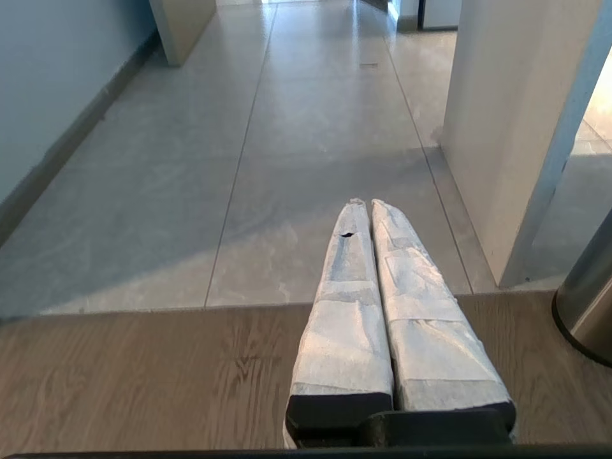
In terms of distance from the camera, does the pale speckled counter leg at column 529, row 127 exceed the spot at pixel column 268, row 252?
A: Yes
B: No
B
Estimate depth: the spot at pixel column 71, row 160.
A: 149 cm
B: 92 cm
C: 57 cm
A
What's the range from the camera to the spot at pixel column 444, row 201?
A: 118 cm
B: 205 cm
A
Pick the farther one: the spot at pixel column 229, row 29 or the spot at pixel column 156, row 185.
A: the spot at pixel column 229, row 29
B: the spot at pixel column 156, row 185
A
